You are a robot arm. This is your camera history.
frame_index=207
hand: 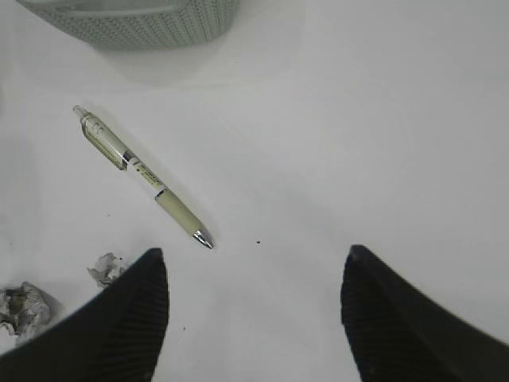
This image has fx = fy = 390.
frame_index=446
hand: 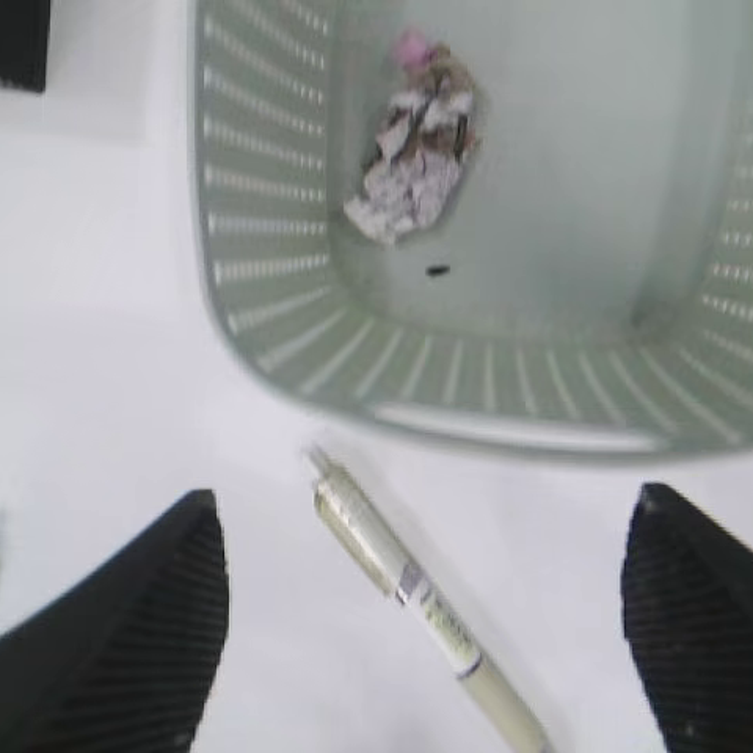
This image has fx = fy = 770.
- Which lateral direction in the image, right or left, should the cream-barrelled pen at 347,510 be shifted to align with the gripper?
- Right
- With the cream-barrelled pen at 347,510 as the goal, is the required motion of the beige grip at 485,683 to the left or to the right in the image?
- Left
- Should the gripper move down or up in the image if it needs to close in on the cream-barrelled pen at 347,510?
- Down
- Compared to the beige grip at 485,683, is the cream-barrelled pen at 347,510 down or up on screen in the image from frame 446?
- Up
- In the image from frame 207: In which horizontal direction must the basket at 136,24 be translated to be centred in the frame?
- Right
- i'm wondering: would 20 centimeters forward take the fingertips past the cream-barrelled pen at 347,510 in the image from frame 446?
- Yep
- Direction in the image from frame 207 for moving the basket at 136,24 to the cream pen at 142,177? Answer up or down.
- Down
